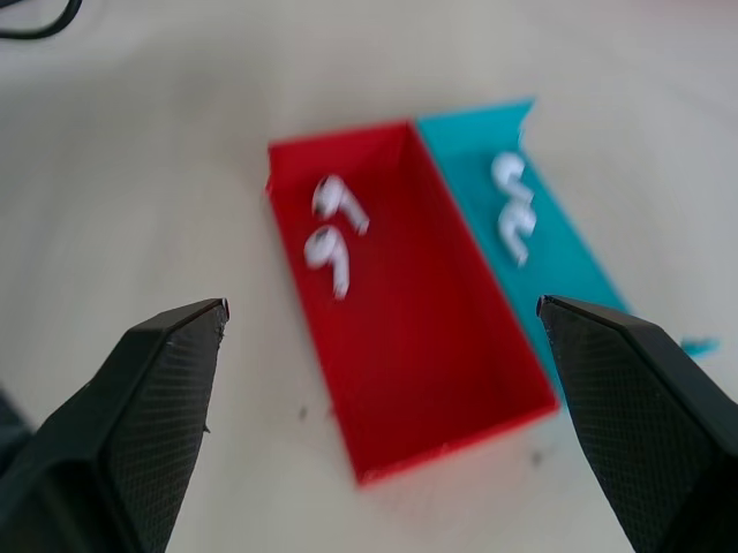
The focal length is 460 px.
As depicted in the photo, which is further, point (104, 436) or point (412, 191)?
point (412, 191)

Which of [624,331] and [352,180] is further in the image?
[352,180]

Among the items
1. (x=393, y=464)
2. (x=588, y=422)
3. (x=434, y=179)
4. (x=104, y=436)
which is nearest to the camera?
(x=104, y=436)

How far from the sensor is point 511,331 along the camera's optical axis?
0.612 ft

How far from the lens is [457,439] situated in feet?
0.556

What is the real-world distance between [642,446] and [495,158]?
0.684 feet

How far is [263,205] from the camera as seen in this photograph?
23.7cm

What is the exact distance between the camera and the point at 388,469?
0.541 ft

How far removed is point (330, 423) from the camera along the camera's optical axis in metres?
0.181

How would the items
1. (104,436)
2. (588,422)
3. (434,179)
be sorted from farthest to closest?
(434,179) → (588,422) → (104,436)

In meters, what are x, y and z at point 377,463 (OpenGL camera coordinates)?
(0.006, -0.071, -0.173)

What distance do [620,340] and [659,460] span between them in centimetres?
1.8

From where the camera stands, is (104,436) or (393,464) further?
(393,464)

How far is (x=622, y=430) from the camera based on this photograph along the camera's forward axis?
7.2 cm

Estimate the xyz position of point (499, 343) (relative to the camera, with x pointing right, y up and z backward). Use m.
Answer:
(0.058, -0.029, -0.194)

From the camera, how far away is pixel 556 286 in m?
0.224

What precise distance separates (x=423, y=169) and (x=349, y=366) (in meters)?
0.104

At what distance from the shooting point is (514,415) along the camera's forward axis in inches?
7.26

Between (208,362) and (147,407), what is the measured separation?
2.7cm

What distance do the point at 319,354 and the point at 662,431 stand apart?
5.76 inches

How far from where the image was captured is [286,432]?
17.6 centimetres

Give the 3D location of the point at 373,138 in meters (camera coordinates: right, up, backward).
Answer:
(0.005, 0.068, -0.225)

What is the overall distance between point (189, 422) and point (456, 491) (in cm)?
12.6
